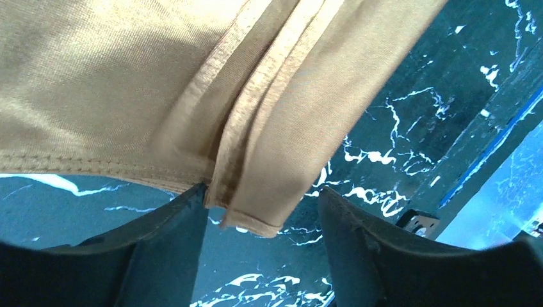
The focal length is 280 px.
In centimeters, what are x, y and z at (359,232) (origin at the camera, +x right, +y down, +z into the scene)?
(2.9, 2.4, 8.6)

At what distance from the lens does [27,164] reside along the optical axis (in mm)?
108

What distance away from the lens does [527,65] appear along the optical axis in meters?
0.234

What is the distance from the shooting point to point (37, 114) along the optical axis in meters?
0.102

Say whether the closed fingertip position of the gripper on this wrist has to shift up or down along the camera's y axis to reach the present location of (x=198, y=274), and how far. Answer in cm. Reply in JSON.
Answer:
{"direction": "down", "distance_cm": 6.5}

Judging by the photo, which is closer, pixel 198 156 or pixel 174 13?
pixel 174 13

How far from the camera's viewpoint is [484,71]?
21.2cm

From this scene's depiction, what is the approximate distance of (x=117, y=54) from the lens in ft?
0.335

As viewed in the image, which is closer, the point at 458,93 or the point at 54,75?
the point at 54,75

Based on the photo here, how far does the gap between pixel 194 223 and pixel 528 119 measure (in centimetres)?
35.8

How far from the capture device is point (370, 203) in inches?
9.56

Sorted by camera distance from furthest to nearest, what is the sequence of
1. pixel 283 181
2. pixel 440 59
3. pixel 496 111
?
pixel 496 111 → pixel 440 59 → pixel 283 181

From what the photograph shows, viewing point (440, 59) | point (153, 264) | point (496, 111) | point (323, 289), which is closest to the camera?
point (153, 264)

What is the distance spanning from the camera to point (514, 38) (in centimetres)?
20.6

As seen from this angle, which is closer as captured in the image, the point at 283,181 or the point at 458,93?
the point at 283,181

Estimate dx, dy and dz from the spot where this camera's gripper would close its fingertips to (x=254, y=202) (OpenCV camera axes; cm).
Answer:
(-0.4, 0.9, 0.9)

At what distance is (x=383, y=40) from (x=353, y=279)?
0.115 m

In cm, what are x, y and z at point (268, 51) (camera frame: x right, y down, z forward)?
(0.1, -4.7, 12.4)

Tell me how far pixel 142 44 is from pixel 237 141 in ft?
0.192

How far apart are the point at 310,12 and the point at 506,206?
1.603 feet

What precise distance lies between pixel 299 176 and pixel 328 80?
59 millimetres

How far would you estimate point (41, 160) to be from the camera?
110 millimetres

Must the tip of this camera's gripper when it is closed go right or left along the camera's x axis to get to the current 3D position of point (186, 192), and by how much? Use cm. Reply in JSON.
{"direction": "left", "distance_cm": 3.4}

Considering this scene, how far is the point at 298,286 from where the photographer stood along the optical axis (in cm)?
26.8

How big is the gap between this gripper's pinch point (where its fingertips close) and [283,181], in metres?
0.017

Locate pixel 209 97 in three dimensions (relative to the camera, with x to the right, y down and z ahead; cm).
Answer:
(-2.5, -2.6, 12.3)

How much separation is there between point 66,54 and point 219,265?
0.158 m
